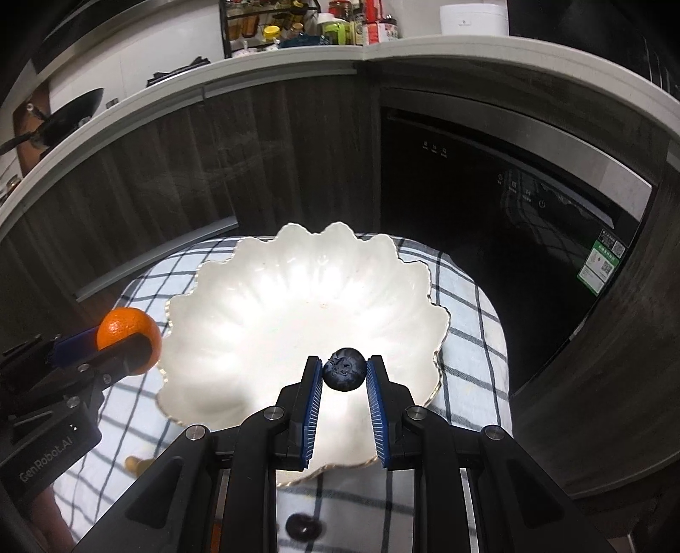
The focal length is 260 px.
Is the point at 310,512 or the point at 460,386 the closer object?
the point at 310,512

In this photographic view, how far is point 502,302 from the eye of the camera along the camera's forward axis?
43.4 cm

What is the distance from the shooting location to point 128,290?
1.180 ft

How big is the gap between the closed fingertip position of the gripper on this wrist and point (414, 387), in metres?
0.09

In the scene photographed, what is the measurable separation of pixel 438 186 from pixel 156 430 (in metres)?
0.61

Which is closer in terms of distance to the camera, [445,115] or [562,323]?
[562,323]

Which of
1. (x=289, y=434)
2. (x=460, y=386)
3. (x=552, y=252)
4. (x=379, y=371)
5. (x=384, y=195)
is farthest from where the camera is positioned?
(x=384, y=195)

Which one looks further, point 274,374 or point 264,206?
point 264,206

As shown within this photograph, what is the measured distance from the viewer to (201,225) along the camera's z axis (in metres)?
0.57

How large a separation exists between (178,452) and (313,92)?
2.158 feet

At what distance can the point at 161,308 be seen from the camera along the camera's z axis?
330 mm

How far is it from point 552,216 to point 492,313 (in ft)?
0.56

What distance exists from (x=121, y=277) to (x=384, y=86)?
0.83m

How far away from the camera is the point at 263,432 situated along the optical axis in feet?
0.22

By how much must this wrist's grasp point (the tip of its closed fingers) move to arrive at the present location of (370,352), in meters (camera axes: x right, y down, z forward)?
(0.026, 0.024, 0.133)

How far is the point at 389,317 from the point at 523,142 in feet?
1.02

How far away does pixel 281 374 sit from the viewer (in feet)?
0.83

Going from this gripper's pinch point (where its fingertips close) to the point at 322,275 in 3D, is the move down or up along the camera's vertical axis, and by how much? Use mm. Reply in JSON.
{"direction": "up", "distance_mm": 60}

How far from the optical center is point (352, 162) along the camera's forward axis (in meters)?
0.64

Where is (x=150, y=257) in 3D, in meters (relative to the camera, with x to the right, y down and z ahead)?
(-0.510, -0.094, 0.547)

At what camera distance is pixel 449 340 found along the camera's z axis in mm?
265

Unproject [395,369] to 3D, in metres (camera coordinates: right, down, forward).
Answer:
(0.048, 0.071, 0.236)

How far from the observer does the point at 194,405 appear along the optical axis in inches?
7.82

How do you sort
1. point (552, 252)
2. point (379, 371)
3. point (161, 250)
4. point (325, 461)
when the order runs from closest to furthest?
point (379, 371), point (325, 461), point (552, 252), point (161, 250)

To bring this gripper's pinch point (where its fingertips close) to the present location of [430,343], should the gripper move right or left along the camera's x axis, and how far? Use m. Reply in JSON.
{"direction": "right", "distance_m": 0.071}

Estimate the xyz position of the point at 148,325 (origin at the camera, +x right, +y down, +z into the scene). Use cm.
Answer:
(-11.6, 1.9, 12.2)

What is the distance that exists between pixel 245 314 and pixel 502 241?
0.42 m
